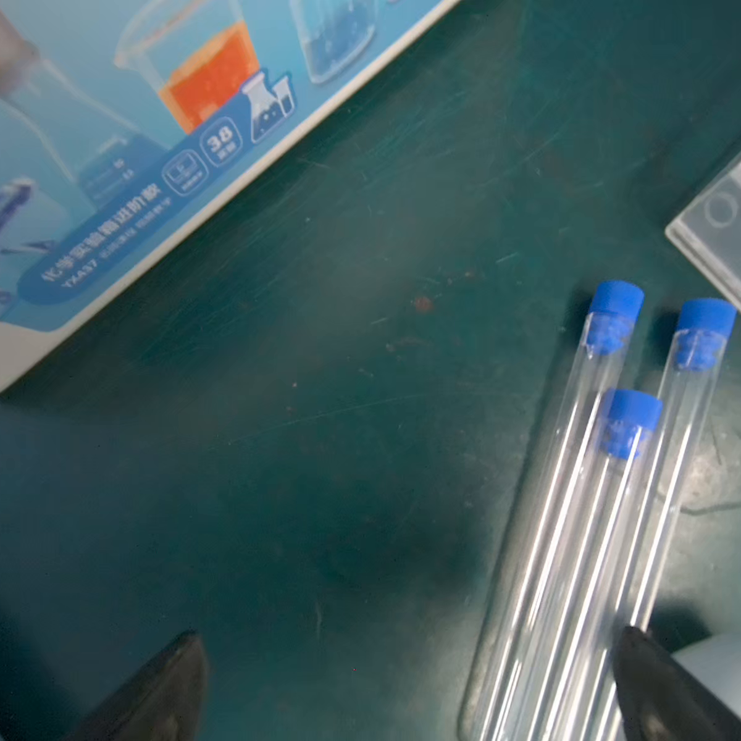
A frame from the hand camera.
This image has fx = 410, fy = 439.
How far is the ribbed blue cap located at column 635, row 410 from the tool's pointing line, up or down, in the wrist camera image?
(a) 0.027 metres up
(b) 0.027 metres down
a
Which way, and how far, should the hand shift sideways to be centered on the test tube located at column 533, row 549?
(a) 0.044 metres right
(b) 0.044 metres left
a
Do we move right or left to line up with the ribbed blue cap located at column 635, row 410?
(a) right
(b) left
a
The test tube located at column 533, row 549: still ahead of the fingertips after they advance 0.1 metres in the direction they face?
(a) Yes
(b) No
b
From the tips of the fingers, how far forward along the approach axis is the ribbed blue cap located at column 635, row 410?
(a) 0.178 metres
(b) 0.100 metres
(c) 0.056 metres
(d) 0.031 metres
c
